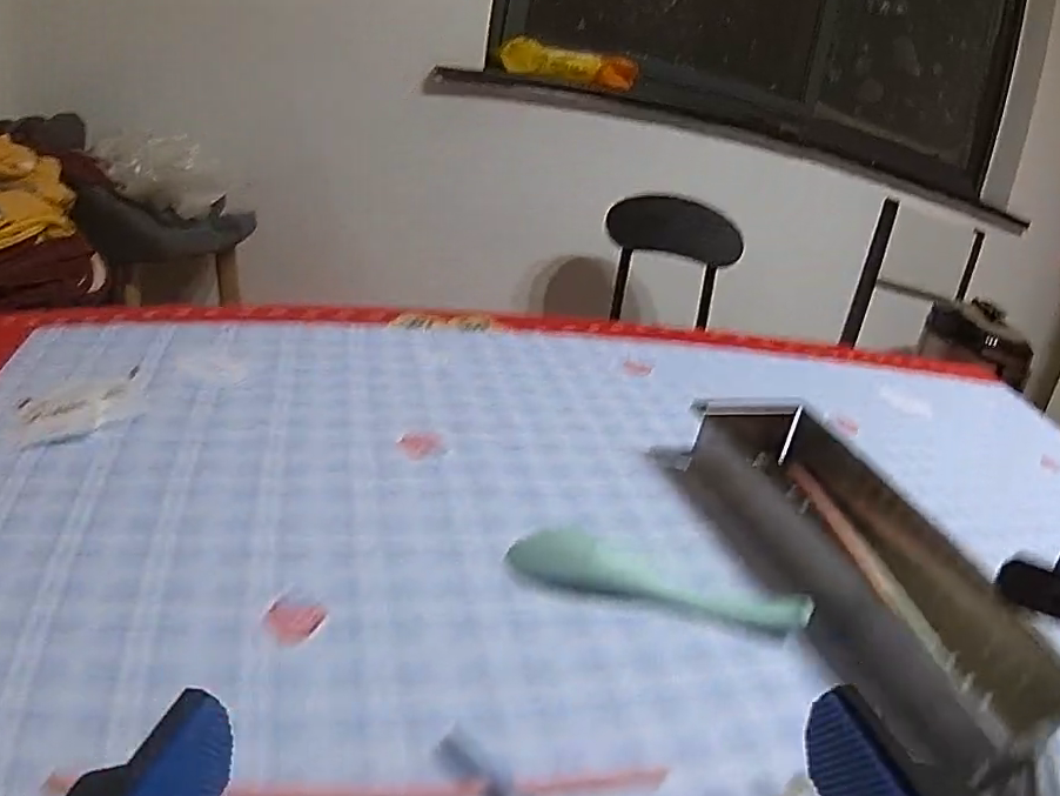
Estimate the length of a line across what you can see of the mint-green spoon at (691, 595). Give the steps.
Physical span ≈ 15.0 cm
Opposite edges: (513, 544), (807, 628)
Span in the image = √((807 - 513)² + (628 - 544)²) = 306 px
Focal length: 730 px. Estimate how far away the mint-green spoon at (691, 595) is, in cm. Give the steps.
Distance = focal length × physical span / span in the image = 730 × 15.0 / 306 = 35.8 cm
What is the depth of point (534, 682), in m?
0.290
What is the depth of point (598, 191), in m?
1.292
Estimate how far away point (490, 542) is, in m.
0.363
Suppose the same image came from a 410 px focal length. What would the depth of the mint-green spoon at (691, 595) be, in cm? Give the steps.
Distance = focal length × physical span / span in the image = 410 × 15.0 / 306 = 20.1 cm
